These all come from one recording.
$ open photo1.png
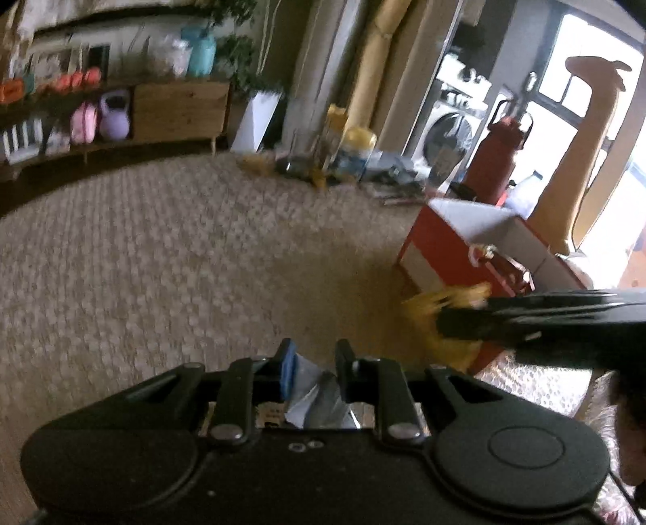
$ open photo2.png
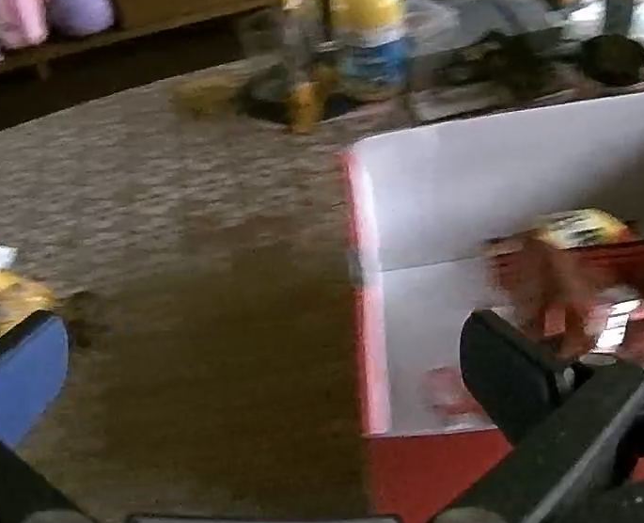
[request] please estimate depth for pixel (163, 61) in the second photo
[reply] 1.798 m.
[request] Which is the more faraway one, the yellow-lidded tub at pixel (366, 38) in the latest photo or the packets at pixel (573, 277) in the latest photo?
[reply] The yellow-lidded tub.
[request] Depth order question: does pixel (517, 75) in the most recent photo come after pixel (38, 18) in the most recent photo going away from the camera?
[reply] No.
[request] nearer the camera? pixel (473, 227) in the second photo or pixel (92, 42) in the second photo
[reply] Pixel (473, 227) in the second photo.
